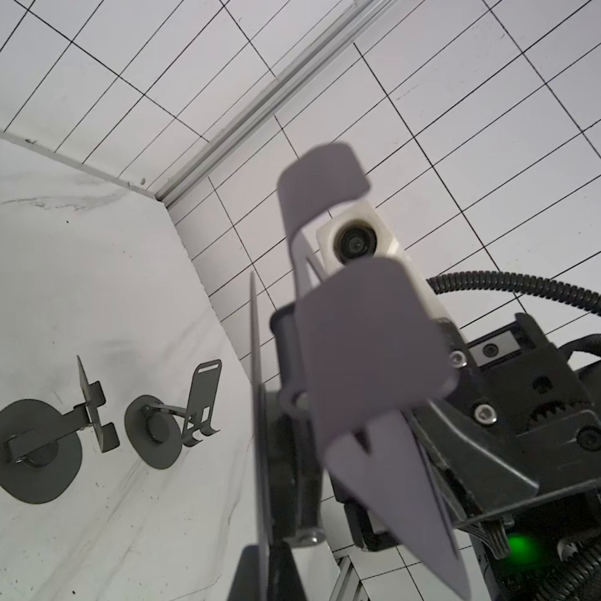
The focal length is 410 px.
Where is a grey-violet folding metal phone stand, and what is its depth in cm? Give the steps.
Location: (32, 451)
Edge pixels: (21, 400), (79, 468)
Size in the image = sqrt((79 - 21)**2 + (468 - 400)**2) = 89 px
Actual size ~ 7.7 cm
Distance = focal length * actual size / size in the image = 410 * 7.7 / 89 = 35.5 cm
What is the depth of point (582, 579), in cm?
18.8
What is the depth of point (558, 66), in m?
0.56
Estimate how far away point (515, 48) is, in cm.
58.5
